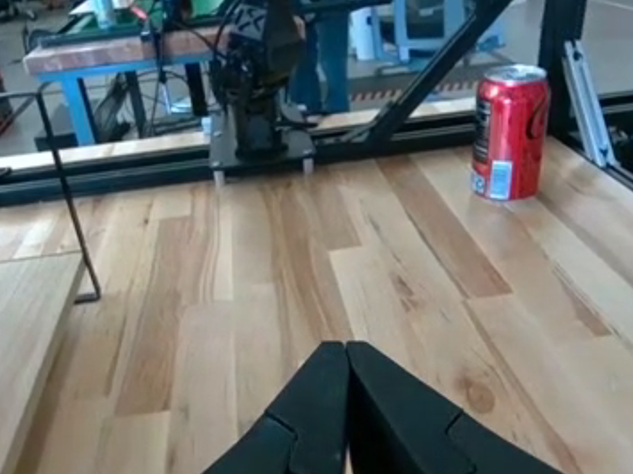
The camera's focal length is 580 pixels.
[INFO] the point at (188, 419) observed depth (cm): 36.4
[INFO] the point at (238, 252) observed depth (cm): 54.8
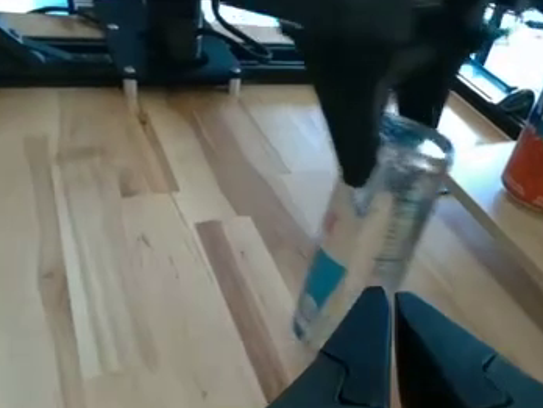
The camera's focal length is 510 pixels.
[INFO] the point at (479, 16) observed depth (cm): 23.7
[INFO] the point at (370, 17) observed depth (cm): 16.3
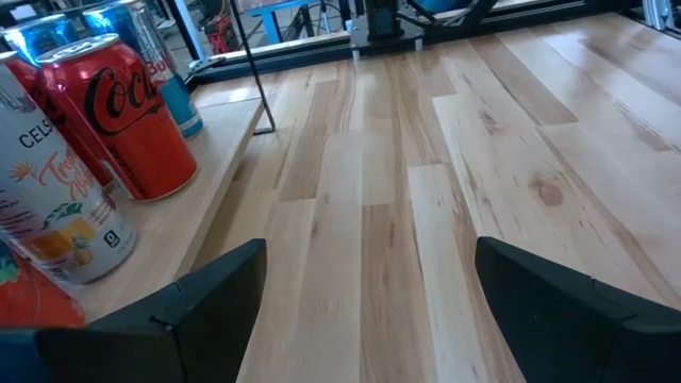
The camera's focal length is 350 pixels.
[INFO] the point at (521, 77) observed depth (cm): 43.8
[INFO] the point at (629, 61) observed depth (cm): 41.8
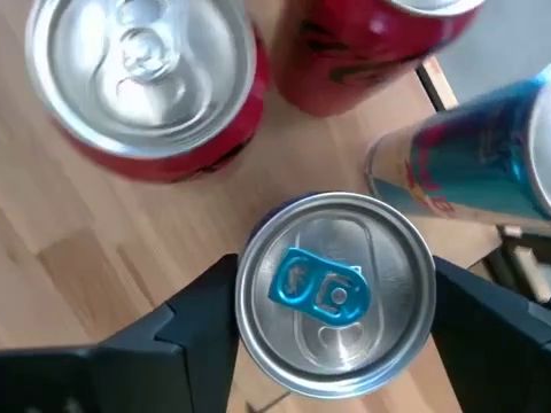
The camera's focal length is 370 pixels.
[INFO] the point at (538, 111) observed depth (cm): 9.6
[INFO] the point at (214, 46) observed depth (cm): 9.9
